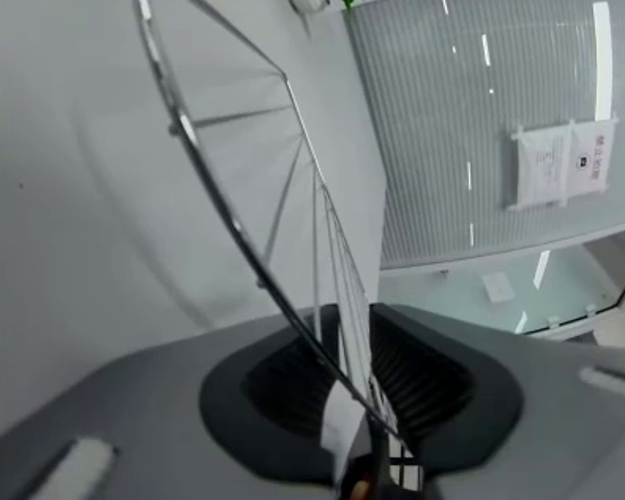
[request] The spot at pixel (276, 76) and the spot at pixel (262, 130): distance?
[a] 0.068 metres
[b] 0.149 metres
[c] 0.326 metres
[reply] [a] 0.068 metres
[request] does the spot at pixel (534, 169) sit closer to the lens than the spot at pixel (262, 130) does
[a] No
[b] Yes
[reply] [a] No
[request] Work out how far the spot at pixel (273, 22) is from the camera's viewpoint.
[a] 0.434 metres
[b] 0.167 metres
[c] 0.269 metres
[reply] [b] 0.167 metres
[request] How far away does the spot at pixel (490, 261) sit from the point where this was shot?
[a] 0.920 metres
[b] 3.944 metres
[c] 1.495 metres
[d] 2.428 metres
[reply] [a] 0.920 metres
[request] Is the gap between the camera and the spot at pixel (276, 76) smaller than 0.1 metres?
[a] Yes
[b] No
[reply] [b] No
